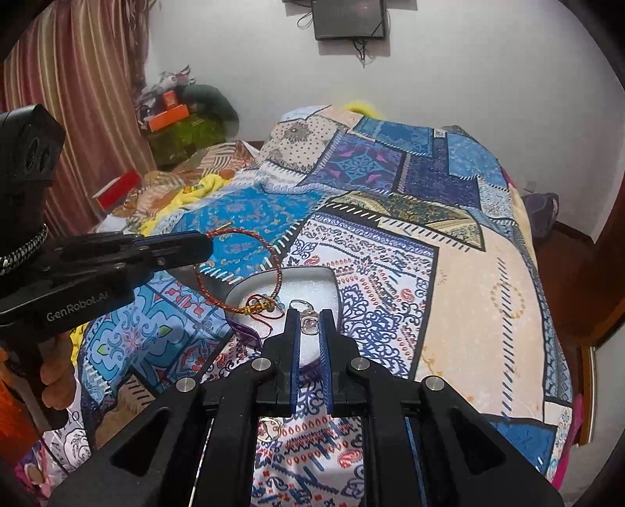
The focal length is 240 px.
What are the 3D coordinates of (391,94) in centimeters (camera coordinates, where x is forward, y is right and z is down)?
(108.9, 49.8, -94.2)

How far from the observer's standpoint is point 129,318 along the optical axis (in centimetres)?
22.2

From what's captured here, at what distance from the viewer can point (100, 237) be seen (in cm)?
12.4

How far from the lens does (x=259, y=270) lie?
0.869 feet

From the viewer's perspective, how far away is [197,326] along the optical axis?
219 millimetres

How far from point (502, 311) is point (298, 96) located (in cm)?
158.6

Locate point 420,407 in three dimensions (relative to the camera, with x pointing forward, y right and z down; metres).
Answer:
(0.060, 0.037, 0.048)

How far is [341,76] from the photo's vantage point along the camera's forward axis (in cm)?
111.9

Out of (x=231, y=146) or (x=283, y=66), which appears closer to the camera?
(x=231, y=146)

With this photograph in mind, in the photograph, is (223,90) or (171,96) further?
(223,90)

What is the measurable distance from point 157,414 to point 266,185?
1.626 feet

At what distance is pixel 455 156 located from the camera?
1.804ft

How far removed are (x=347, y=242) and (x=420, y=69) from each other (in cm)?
132.7

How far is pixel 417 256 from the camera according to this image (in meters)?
0.266

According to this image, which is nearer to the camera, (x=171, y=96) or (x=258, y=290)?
(x=258, y=290)

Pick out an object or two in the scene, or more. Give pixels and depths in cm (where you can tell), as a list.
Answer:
- gold ring (270,426)
- patchwork bedspread (449,249): 27.2 cm
- bracelet (274,249)
- purple heart-shaped jewelry box (316,282): 21.0 cm
- small silver ring (309,325)

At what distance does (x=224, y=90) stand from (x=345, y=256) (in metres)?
1.827

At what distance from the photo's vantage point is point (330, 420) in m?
0.145
